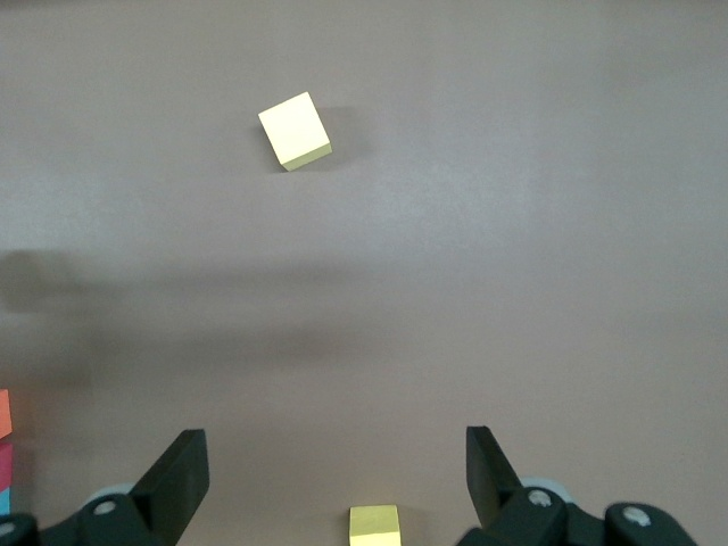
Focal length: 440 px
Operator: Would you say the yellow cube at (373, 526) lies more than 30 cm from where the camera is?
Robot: Yep
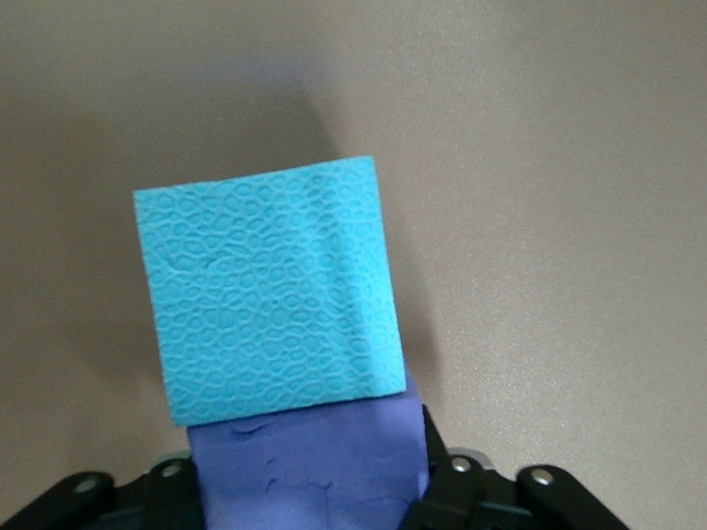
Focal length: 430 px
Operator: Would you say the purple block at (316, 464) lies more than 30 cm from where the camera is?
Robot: Nope
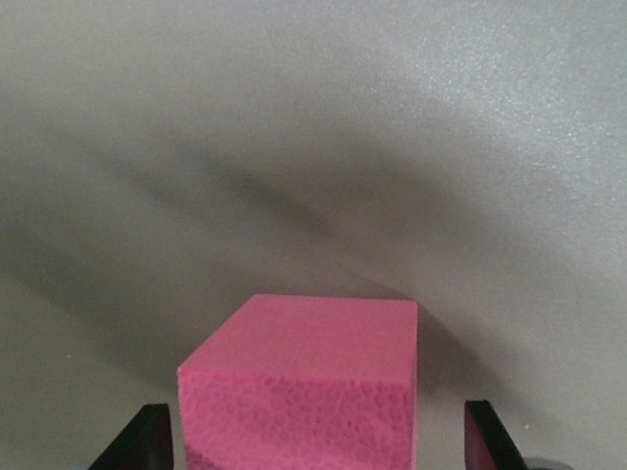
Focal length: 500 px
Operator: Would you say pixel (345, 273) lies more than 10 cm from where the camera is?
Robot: Yep
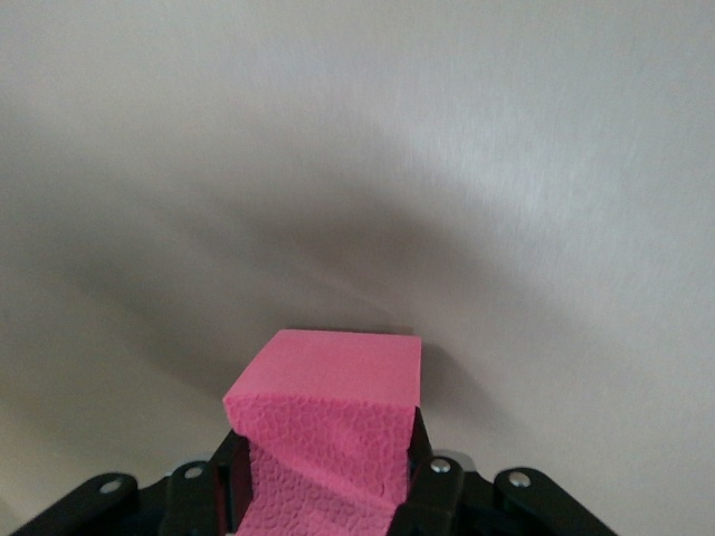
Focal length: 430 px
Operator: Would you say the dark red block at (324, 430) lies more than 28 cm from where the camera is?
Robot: Nope
